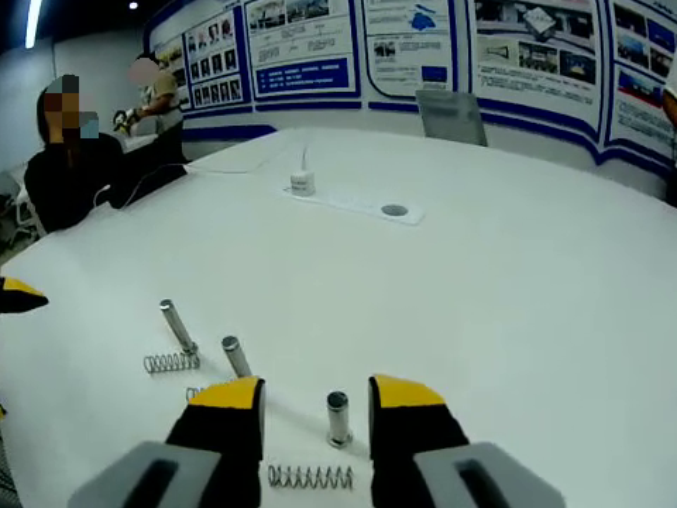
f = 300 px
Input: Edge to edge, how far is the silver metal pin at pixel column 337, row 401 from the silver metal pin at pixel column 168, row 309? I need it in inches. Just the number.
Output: 5.6
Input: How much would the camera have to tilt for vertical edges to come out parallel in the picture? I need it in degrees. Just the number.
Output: 34
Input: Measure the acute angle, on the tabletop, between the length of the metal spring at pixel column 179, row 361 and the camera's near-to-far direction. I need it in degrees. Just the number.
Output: 77
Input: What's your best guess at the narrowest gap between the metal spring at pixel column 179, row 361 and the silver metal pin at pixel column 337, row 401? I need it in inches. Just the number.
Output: 5.1
